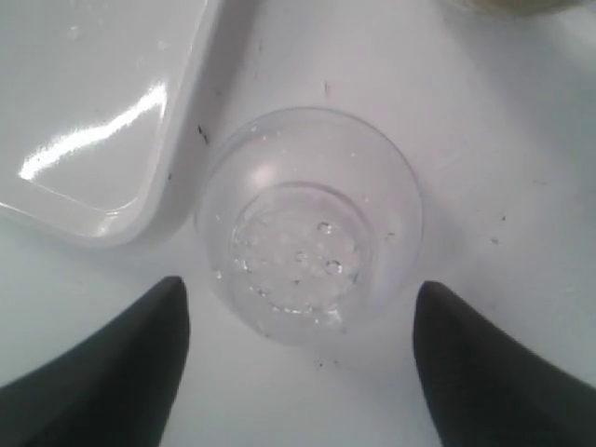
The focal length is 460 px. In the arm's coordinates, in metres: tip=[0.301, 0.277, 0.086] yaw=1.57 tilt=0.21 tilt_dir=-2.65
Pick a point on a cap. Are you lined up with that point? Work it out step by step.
Cap: at (311, 224)
Going straight down, the gripper lands at: (314, 260)
Gap right in the picture ~ -0.001 m
Gap up in the picture ~ 0.014 m
Picture right, in the arm's axes = (cos(yaw), sin(yaw)) = (cos(1.57), sin(1.57)) = (0.001, 1.000)
Picture up, in the arm's axes = (-sin(yaw), cos(yaw)) = (-1.000, 0.001)
Move = gap right * picture right + gap up * picture up = -0.001 * (0.001, 1.000) + 0.014 * (-1.000, 0.001) = (-0.014, -0.001) m
New position = tip + move = (0.301, 0.277) + (-0.014, -0.001) = (0.287, 0.276) m
Distance to move = sqrt((-0.014)**2 + (-0.001)**2) = 0.014 m
Lined up (within 0.02 m)? 0.014 < 0.02, so yes
